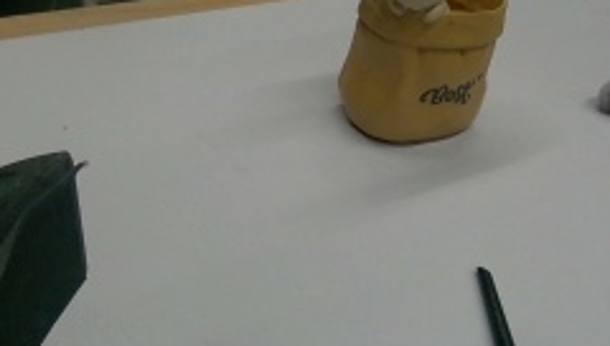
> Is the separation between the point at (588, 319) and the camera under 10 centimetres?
no
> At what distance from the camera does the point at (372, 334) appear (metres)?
0.209 metres
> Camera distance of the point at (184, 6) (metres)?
0.505 metres
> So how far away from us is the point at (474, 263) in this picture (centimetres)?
24.2 centimetres
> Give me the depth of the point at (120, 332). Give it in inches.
7.9 inches
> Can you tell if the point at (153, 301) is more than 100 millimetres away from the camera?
yes
